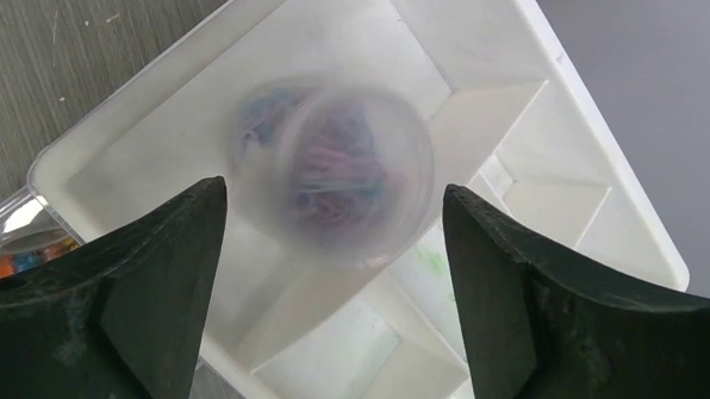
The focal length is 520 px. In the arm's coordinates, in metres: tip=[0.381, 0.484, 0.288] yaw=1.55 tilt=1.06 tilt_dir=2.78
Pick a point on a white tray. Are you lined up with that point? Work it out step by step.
White tray: pixel (396, 6)
Spot straight below the gripper: (148, 181)
Error right in the image ≈ 0.065 m
Error up in the image ≈ 0.082 m
Image right, in the arm's axes = (cos(yaw), sin(yaw)) = (cos(1.55), sin(1.55)) = (0.021, 1.000)
Image up, in the arm's axes = (-sin(yaw), cos(yaw)) = (-1.000, 0.021)
Move = error right × image right + error up × image up = 0.065 × (0.021, 1.000) + 0.082 × (-1.000, 0.021) = (-0.081, 0.067) m
New position = tip + move = (0.381, 0.484) + (-0.081, 0.067) = (0.300, 0.551) m
Distance to move = √((-0.081)² + 0.067²) = 0.105 m
Lined up (within 0.02 m)? 0.105 ≥ 0.02, so no
